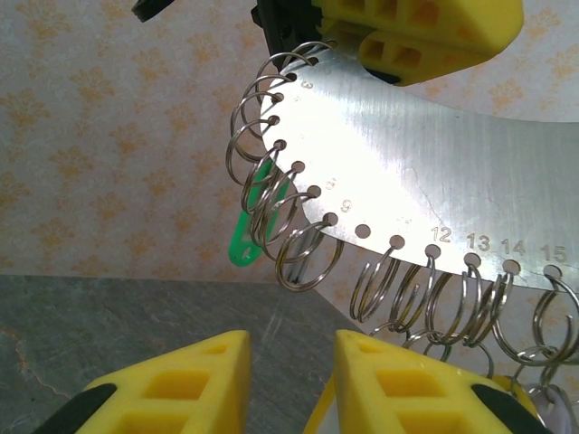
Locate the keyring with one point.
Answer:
(432, 252)

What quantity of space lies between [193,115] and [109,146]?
0.151 metres

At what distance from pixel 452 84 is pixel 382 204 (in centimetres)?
72.2

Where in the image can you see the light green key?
(242, 240)

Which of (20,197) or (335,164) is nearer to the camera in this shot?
(335,164)

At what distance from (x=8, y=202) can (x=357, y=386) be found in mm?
635

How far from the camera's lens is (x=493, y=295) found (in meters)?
0.087

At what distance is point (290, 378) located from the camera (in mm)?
510

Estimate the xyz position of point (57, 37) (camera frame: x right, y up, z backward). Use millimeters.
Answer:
(-325, 243, -482)

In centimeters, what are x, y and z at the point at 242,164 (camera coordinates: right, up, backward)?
(-10.3, 10.3, -72.7)

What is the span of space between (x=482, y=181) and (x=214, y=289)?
633 millimetres

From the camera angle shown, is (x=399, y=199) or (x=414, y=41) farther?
(x=414, y=41)

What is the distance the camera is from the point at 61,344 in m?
0.409

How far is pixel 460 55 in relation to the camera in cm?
11.7

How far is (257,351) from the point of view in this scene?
54.2 cm

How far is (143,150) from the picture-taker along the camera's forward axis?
1.990ft

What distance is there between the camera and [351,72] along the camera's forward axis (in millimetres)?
116

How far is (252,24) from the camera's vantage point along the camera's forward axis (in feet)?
2.062
